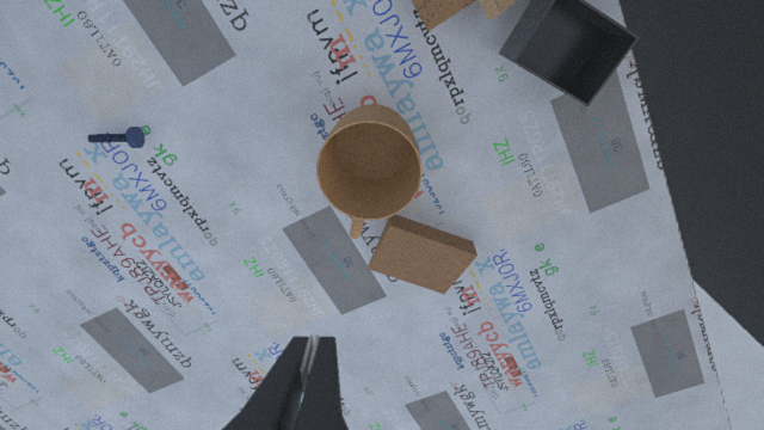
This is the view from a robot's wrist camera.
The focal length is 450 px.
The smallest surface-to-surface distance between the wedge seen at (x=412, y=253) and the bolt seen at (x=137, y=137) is 0.238 metres.
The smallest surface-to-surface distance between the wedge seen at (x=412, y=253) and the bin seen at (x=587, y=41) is 0.162 metres.
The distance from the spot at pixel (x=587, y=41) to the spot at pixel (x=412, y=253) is 0.240 metres.
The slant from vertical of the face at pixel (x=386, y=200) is 2°.
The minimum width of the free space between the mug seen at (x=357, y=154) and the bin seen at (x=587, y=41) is 0.091 metres.
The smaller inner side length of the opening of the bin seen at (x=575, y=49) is 0.053 metres.
